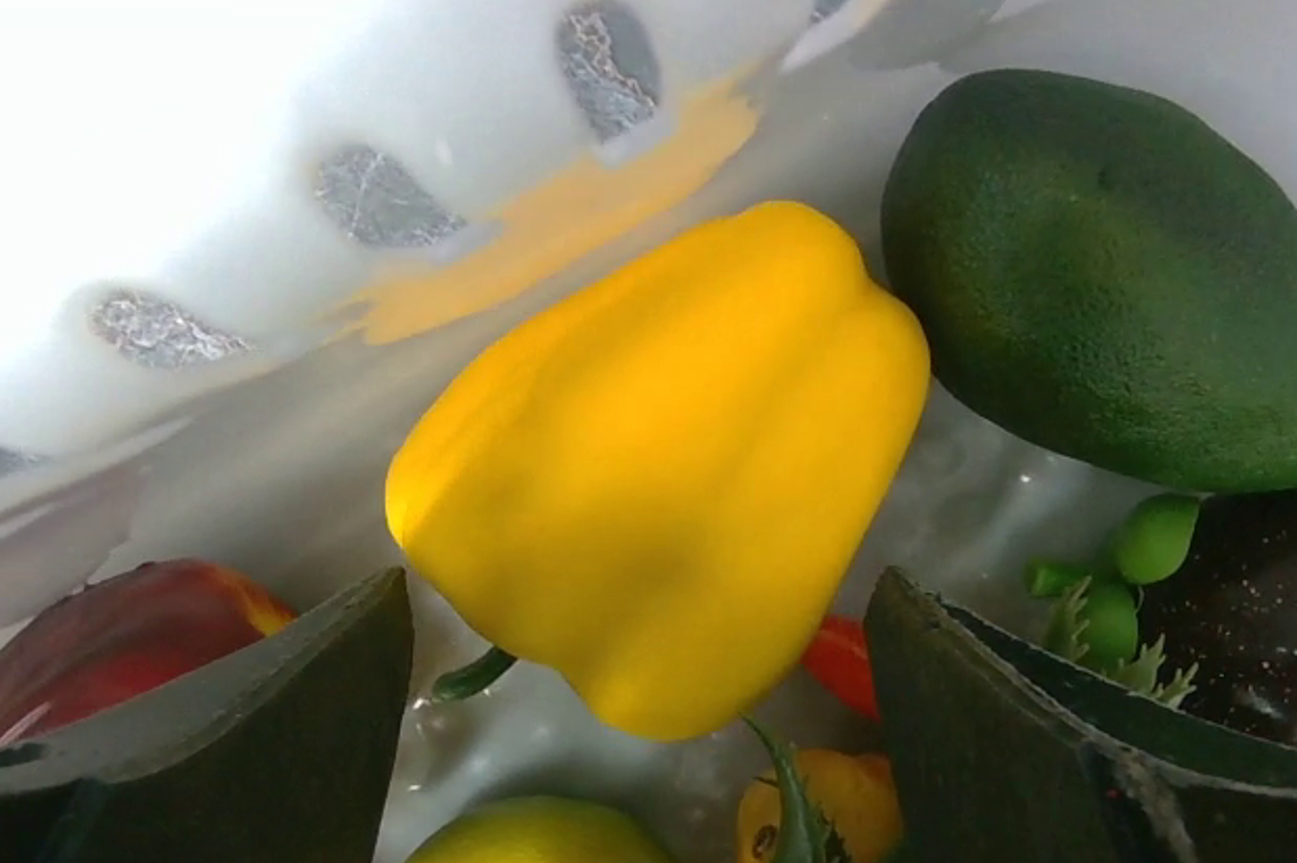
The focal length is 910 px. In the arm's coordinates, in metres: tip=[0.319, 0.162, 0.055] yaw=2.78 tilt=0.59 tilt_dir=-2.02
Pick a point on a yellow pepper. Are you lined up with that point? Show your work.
Yellow pepper: pixel (667, 449)
Going straight down, the gripper lands at: (639, 584)
Error right in the picture ≈ 0.004 m
Error up in the picture ≈ 0.025 m
Picture right, in the arm's axes = (cos(yaw), sin(yaw)) = (cos(2.78), sin(2.78)) = (-0.935, 0.354)
Picture up, in the arm's axes = (-sin(yaw), cos(yaw)) = (-0.354, -0.935)
Move = error right × picture right + error up × picture up = 0.004 × (-0.935, 0.354) + 0.025 × (-0.354, -0.935) = (-0.013, -0.022) m
Goal = tip + move = (0.319, 0.162) + (-0.013, -0.022) = (0.306, 0.140) m
Distance to move = √((-0.013)² + (-0.022)²) = 0.026 m
Lined up (within 0.02 m)? 0.026 ≥ 0.02, so no
